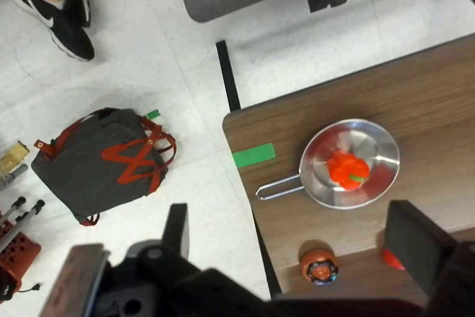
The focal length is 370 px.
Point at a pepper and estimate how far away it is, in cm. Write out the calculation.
Location: (348, 169)
Edges: (330, 158), (363, 181)
Apparent size = sqrt((363 - 330)^2 + (181 - 158)^2) = 40 px
Physical size: about 5.6 cm
Depth = focal length * physical size / apparent size = 370 * 5.6 / 40 = 51.8 cm
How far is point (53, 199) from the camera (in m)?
1.437
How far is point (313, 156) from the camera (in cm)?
53.7
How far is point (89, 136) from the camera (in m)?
1.137
